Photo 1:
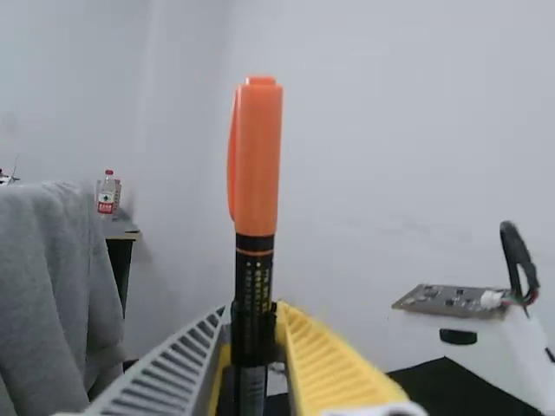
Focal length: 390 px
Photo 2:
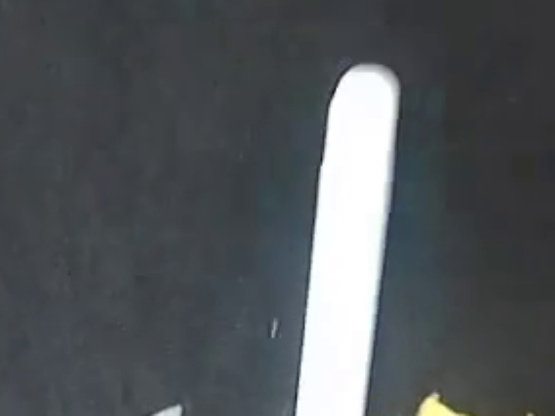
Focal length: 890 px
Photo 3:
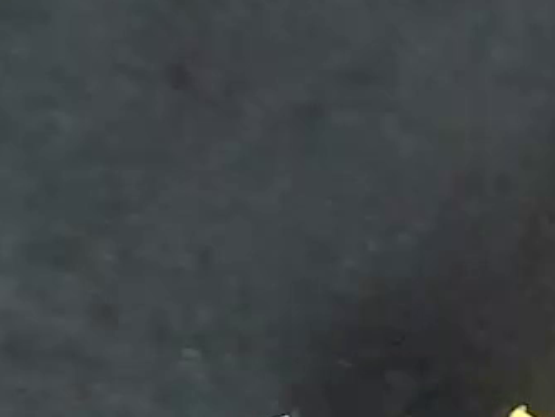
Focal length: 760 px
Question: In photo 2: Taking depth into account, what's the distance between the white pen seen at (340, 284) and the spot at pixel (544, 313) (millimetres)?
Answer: 40

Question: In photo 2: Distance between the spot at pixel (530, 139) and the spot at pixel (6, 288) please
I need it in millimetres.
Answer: 103

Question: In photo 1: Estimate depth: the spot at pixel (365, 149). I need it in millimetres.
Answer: 812

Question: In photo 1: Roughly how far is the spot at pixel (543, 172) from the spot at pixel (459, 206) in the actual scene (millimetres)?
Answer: 133

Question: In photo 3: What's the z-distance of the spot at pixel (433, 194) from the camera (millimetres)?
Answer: 143

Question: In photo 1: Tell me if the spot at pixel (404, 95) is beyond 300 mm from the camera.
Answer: Yes.

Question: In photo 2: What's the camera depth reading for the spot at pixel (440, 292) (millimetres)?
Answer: 174

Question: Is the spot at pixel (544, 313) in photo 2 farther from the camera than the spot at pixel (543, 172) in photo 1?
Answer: No.

